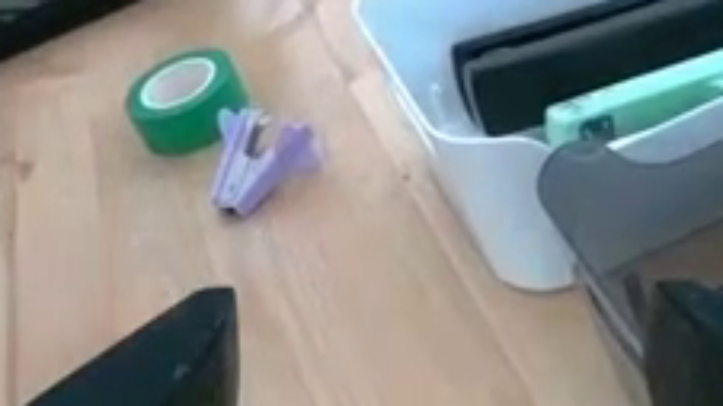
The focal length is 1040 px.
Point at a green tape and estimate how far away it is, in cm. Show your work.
Location: (190, 87)
Endpoints: (135, 128), (238, 77)
Span in the image = √((238 - 135)² + (128 - 77)²) = 115 px
Real span ≈ 5.9 cm
Distance = focal length × real span / span in the image = 1040 × 5.9 / 115 = 53.4 cm
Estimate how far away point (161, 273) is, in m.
0.464
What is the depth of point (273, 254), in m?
0.449
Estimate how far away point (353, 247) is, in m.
0.435
